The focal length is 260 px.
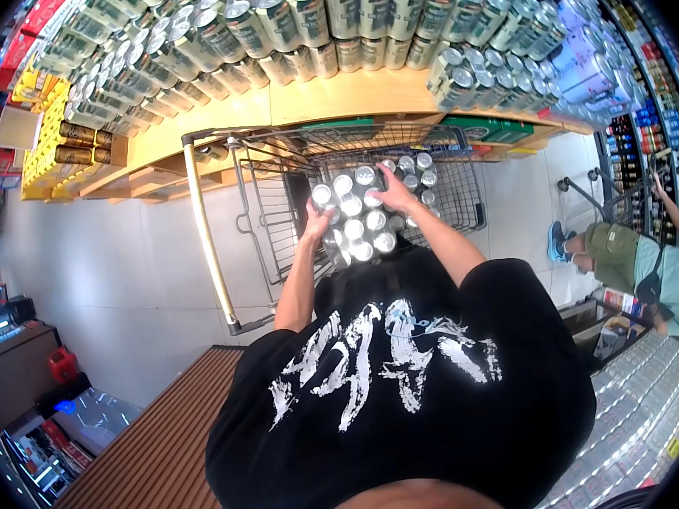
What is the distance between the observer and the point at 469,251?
40.8 centimetres

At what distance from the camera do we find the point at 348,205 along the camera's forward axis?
704mm

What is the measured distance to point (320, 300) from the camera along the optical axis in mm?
567

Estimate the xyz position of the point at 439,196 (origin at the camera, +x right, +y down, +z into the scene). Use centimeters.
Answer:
(39.2, -22.5, 94.9)

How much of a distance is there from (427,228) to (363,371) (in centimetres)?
31.4

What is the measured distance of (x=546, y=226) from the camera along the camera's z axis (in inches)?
51.02

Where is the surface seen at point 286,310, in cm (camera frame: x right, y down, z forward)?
(-9.8, 10.4, 47.0)

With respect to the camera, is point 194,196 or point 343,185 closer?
point 194,196

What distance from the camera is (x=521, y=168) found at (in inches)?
50.35

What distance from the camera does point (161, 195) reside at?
117.2 centimetres

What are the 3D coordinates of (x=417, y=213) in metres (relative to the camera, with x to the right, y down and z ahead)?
(0.164, -0.087, 0.525)

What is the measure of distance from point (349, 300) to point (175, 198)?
4.401ft

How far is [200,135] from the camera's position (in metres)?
0.520

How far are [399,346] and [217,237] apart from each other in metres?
1.284

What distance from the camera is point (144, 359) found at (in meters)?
1.727

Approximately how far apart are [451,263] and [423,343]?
16.8 cm

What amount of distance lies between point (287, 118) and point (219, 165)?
0.550m

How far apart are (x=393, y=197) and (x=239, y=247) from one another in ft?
3.563

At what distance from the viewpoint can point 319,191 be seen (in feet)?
2.322
